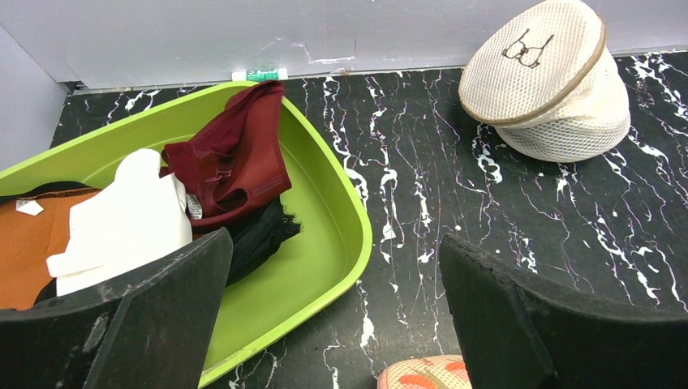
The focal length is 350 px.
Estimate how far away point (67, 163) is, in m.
0.36
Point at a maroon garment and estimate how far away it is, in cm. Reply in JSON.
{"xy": [237, 190], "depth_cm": 30.3}
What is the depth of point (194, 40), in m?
0.48
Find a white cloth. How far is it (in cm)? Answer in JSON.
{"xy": [130, 226], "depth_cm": 29.3}
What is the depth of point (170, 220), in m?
0.29
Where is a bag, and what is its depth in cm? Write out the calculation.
Location: (543, 88)
Endpoints: (468, 112), (615, 63)
Apparent span = √((615 − 468)² + (112 − 63)²) = 155 px
Real span ≈ 17.3 cm
Depth = focal length × real span / apparent span = 350 × 17.3 / 155 = 39.1 cm
